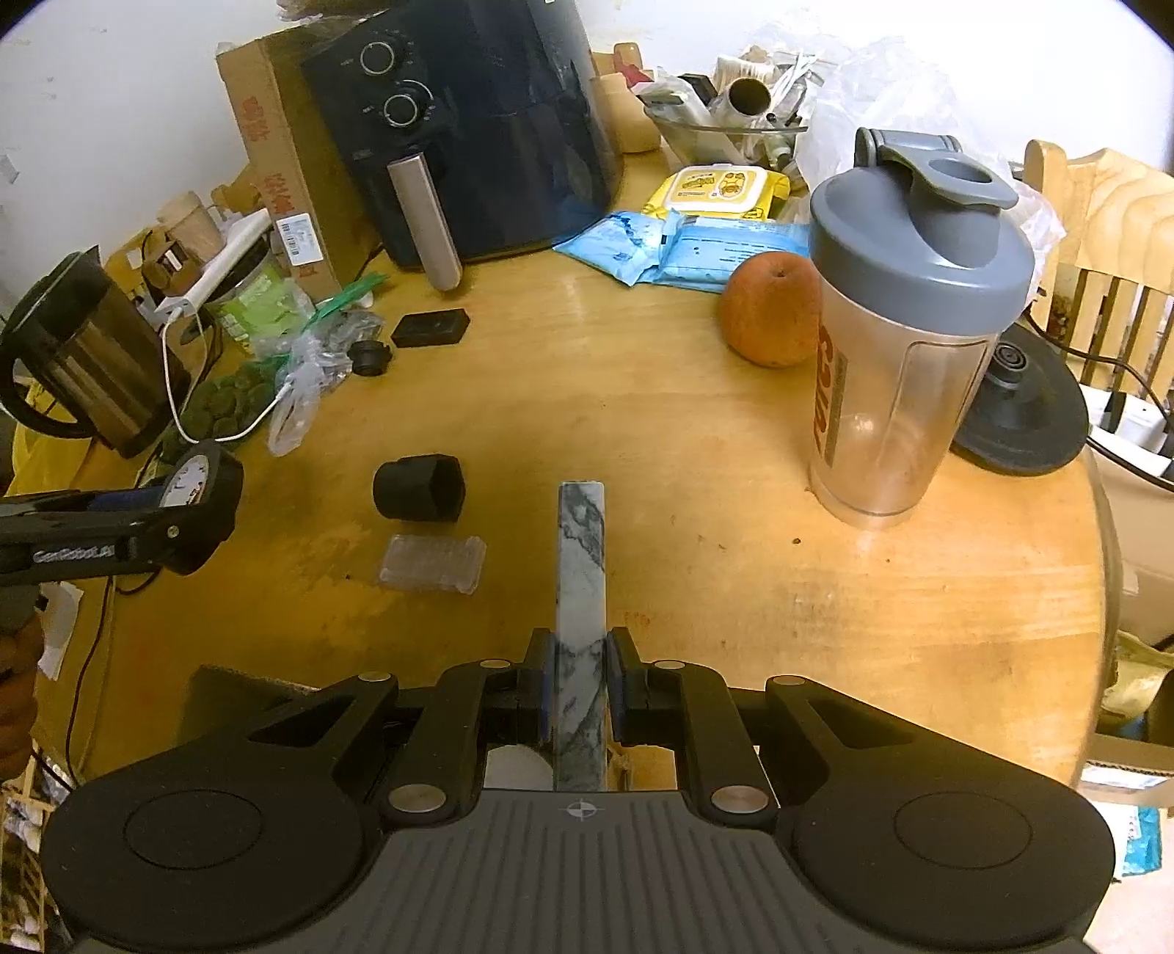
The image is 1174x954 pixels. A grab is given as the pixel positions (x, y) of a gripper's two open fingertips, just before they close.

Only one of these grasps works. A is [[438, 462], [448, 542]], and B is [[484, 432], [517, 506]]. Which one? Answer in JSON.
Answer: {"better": "A", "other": "misses"}

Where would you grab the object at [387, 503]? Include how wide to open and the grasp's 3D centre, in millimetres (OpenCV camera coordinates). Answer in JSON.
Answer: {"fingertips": [[379, 536], [473, 458]], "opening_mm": 81, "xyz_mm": [-102, -8, 352]}

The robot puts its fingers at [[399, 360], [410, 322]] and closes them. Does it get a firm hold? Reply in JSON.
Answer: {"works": false, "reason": "blocked"}

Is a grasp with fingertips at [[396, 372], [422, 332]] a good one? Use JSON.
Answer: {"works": false, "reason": "finger_hits_object"}

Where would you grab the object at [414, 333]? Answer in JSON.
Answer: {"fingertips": [[420, 360], [450, 307]]}

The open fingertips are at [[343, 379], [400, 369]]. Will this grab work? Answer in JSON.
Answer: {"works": true}

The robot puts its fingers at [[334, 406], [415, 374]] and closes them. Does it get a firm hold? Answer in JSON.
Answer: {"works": false, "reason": "misses"}

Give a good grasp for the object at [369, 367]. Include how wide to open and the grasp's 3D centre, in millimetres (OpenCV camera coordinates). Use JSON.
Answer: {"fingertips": [[337, 385], [415, 352]], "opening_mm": 81, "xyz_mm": [-181, -124, 450]}

